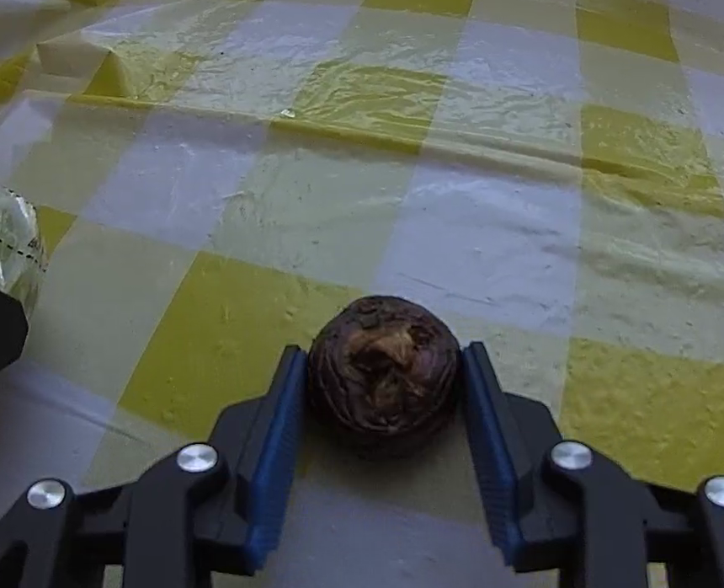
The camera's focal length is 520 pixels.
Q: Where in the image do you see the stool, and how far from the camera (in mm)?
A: I can't find the stool in this picture.
Q: how far away is the dark brown wrinkled round fruit located at (384, 387) from pixel (338, 554)
(in mm)
A: Measured in 3D, the distance from pixel (338, 554) to the dark brown wrinkled round fruit located at (384, 387) is 43 mm.
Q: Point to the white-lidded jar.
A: I can't answer that: there isn't a white-lidded jar in the photo.
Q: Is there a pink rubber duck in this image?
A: no
